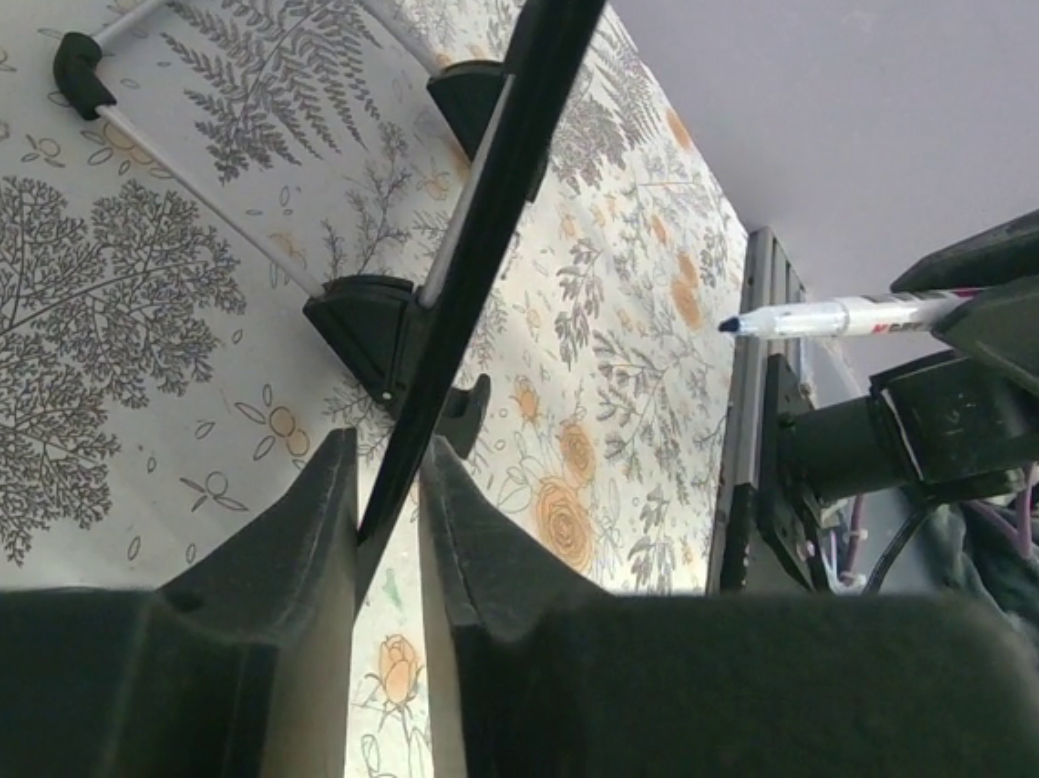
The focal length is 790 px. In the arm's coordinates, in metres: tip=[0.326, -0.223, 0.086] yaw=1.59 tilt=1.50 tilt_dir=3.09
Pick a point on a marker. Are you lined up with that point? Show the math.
Marker: pixel (906, 312)
Where the gripper would land if lowered straight down: (181, 546)
Error right in the image ≈ 0.104 m
Error up in the image ≈ 0.047 m
Image right, in the arm's axes = (cos(yaw), sin(yaw)) = (cos(1.59), sin(1.59)) = (-0.019, 1.000)
Image up, in the arm's axes = (-sin(yaw), cos(yaw)) = (-1.000, -0.019)
Move = error right × image right + error up × image up = 0.104 × (-0.019, 1.000) + 0.047 × (-1.000, -0.019) = (-0.049, 0.103) m
Target = tip + move = (0.326, -0.223) + (-0.049, 0.103) = (0.277, -0.120) m
Length of the move = √((-0.049)² + 0.103²) = 0.114 m
Lined up (within 0.02 m)? 0.114 ≥ 0.02, so no
